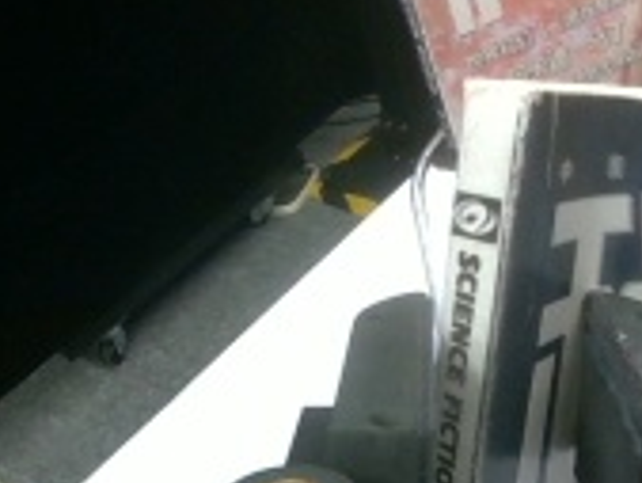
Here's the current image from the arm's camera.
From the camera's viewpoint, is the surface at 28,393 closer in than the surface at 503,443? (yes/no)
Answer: no
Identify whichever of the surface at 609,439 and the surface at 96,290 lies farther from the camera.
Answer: surface at 96,290
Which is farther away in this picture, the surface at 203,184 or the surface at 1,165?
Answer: surface at 203,184
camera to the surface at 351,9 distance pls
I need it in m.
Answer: 1.65
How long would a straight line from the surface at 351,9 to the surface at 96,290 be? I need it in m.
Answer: 0.72
